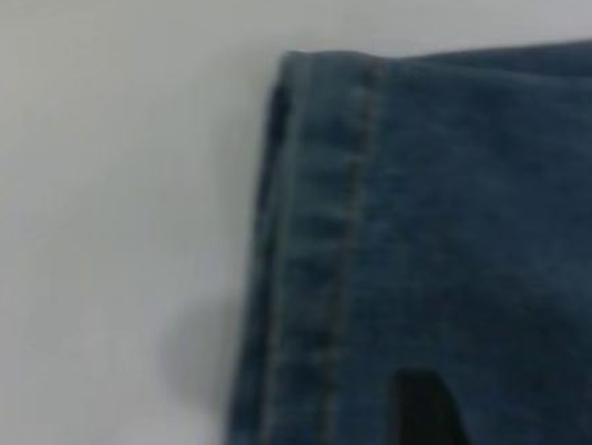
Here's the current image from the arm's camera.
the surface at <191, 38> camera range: 0.219 m.
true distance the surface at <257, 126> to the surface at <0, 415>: 0.092 m.
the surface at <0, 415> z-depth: 0.182 m.
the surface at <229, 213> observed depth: 0.202 m.
